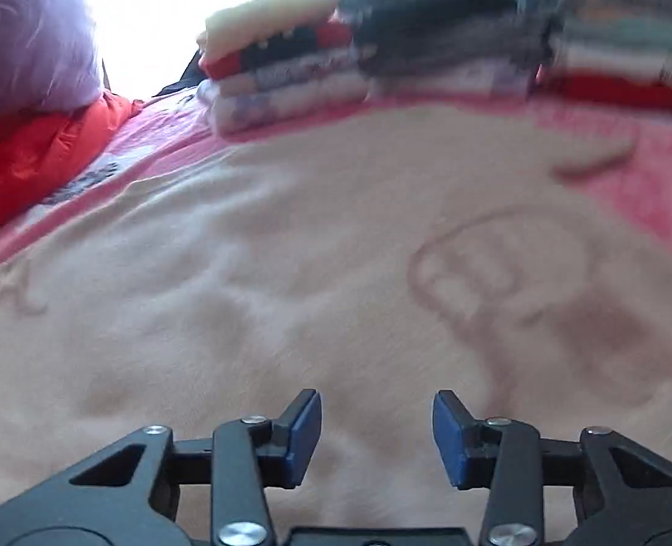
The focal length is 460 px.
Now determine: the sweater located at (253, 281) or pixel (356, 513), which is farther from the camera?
sweater located at (253, 281)
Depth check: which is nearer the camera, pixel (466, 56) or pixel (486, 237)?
pixel (486, 237)
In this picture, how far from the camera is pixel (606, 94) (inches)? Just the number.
18.7
